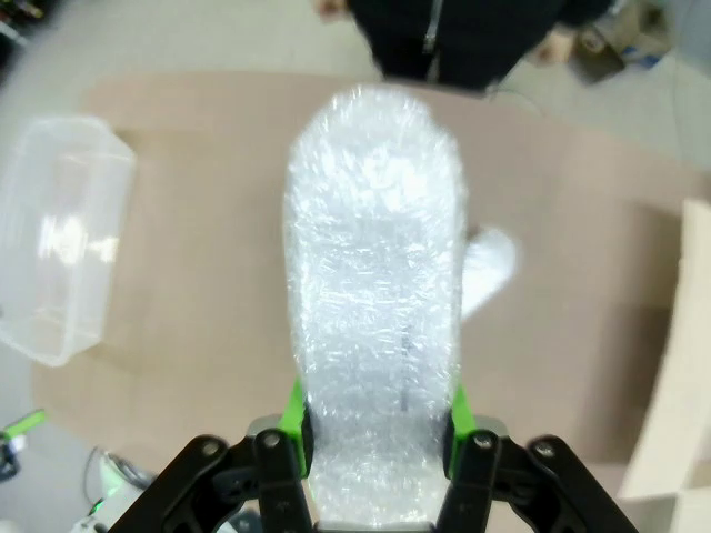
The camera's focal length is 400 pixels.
Q1. How far is the spot at x=518, y=23 away from the spot at x=317, y=416 in meters? Digits only.
A1. 0.519

Q2. I need the depth offset of the spot at x=139, y=136 relative to the spot at x=518, y=23, please. Answer in meters. Digits only.
A2. 0.094

Q3. Range to the spot at x=591, y=430 in meters? Digits only.
A3. 0.447

Q4. Which of these two is further from the camera: the spot at x=62, y=51, the spot at x=523, y=321?
A4. spot at x=62, y=51

Q5. From the camera's point of view, is the spot at x=317, y=416 or the spot at x=477, y=127 farther away?
A5. spot at x=477, y=127

Q6. Tell me the distance between the spot at x=139, y=136 and the spot at x=591, y=430. Answer in meters. Digits only.
A6. 0.760

